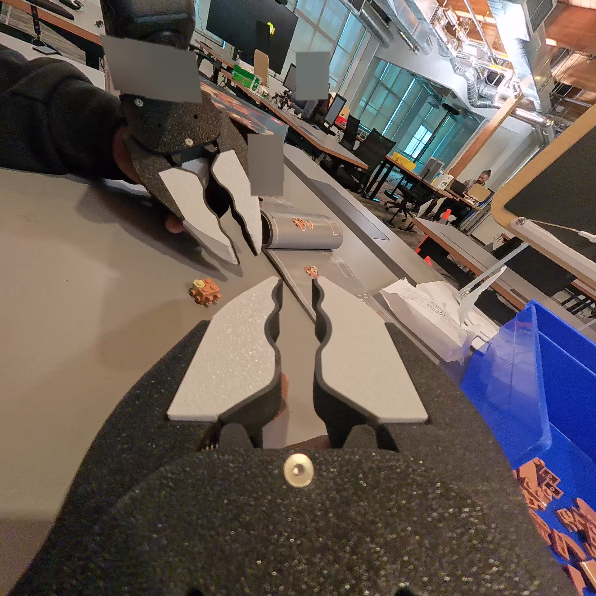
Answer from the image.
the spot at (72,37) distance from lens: 1.179 metres
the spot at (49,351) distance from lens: 0.141 metres
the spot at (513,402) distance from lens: 0.158 metres
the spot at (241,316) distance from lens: 0.097 metres
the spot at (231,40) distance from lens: 4.405 metres
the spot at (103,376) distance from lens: 0.144 metres
